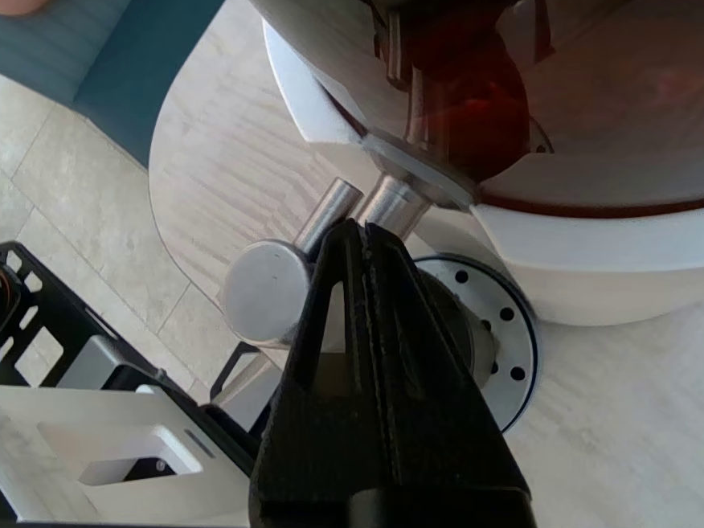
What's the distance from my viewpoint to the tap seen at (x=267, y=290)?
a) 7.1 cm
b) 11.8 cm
b)
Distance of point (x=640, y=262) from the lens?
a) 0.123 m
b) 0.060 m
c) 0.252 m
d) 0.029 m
a)
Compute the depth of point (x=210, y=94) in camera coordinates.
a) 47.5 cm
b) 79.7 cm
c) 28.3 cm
a)
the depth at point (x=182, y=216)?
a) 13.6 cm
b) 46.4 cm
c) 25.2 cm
b)
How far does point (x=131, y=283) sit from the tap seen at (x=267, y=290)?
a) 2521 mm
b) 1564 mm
b)
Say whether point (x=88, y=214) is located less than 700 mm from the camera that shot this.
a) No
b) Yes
a)
